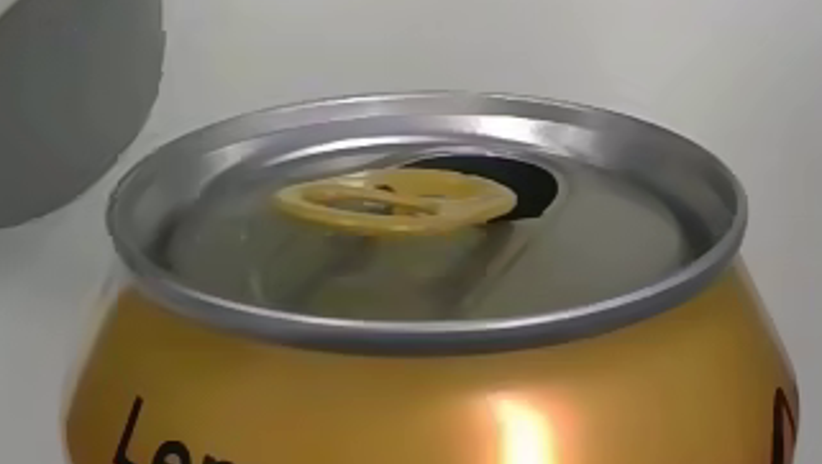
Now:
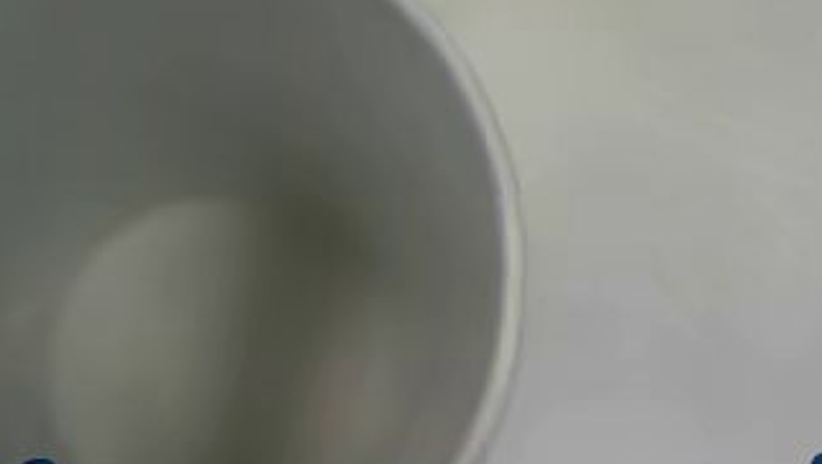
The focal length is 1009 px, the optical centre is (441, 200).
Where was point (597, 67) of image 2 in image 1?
out of view
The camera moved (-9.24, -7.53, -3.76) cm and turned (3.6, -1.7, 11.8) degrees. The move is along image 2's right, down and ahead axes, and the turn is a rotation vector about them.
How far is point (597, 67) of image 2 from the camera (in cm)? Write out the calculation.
In image 1: out of view, so can't triangulate
Depth by eye ≈ 51.7 cm
